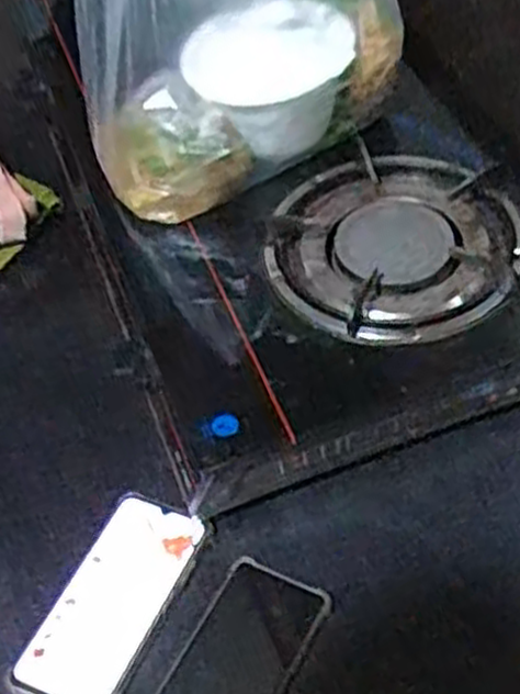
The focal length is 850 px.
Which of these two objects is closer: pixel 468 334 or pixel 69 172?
pixel 468 334

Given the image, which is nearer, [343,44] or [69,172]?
[343,44]

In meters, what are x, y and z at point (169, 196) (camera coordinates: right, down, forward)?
(-0.071, -0.118, 0.720)

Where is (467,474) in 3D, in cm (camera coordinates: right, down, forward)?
(16.2, 10.0, 64.6)

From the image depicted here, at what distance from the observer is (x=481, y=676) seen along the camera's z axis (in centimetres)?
55.7

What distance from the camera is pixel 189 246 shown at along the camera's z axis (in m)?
0.770

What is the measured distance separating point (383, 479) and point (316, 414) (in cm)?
9.5

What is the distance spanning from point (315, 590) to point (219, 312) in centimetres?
33.1

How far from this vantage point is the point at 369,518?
63.1 cm

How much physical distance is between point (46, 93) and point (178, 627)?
0.563 metres

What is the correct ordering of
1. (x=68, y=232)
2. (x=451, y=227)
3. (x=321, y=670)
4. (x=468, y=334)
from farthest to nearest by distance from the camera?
1. (x=68, y=232)
2. (x=451, y=227)
3. (x=468, y=334)
4. (x=321, y=670)

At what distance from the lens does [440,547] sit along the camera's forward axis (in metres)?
0.614

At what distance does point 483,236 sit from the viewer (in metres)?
0.678

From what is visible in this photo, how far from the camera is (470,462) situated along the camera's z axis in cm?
65.1

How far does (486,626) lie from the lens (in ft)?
1.896

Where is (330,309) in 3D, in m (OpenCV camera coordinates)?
(0.054, -0.026, 0.650)

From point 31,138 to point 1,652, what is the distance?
568mm

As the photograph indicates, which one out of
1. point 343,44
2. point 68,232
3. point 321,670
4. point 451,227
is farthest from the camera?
point 68,232

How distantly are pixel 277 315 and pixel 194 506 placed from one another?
0.279 metres

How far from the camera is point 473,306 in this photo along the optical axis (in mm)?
638

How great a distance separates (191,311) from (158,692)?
392mm

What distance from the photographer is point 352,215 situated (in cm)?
70.0

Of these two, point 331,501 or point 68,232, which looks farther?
point 68,232
